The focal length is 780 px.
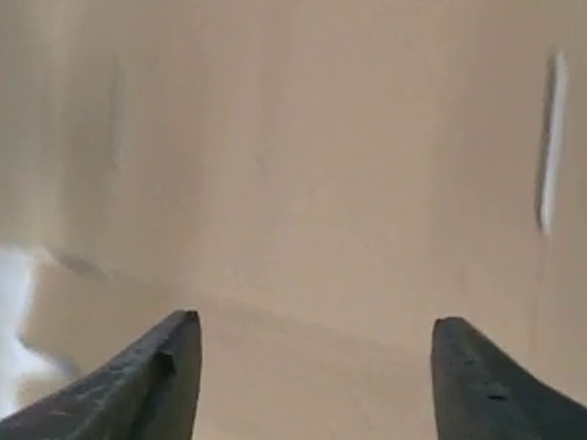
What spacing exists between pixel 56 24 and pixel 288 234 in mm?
226

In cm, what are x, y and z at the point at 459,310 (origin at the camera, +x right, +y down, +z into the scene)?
(6.5, 3.5, 30.0)

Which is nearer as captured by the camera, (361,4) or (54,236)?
(361,4)

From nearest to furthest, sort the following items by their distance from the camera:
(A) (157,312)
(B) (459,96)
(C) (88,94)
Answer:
(B) (459,96), (A) (157,312), (C) (88,94)

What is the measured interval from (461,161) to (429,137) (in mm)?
17

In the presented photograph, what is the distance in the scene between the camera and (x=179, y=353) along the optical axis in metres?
0.126

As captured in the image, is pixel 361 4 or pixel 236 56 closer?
pixel 361 4

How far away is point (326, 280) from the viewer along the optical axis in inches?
13.54

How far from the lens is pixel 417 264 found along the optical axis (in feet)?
1.022

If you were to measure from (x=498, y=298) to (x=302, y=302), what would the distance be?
98 millimetres

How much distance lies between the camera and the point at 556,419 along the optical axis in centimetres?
9.3

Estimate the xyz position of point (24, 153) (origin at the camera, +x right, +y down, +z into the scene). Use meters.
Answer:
(-0.173, -0.043, 0.511)

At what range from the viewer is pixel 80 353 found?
0.474 meters

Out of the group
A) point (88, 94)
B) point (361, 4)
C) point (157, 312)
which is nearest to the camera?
point (361, 4)

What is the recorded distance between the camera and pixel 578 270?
0.877 feet

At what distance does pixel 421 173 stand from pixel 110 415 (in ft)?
0.758

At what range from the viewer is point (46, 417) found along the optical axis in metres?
0.094

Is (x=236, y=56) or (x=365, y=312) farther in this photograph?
(x=236, y=56)

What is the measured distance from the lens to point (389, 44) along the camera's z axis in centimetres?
31.8

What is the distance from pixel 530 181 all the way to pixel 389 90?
0.238 ft

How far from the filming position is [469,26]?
0.294 m

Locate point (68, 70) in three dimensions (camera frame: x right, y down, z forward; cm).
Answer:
(-13.5, -9.0, 47.5)

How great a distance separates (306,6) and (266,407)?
0.186m
